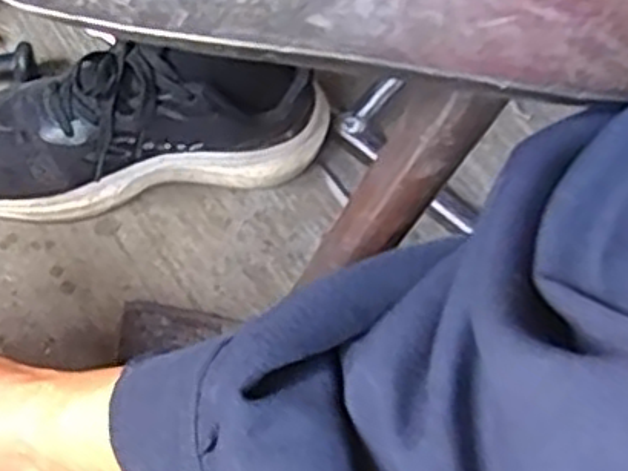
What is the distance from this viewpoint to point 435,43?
204 millimetres

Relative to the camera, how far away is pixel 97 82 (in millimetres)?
524

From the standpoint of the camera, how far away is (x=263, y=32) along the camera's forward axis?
7.87 inches

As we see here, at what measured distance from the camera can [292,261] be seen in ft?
1.940

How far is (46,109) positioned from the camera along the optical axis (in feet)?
1.761

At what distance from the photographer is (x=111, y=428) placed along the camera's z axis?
12.29 inches

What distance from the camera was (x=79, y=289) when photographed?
0.544 metres

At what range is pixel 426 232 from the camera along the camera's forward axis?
62.8 centimetres

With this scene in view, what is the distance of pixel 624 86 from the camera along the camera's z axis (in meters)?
0.210
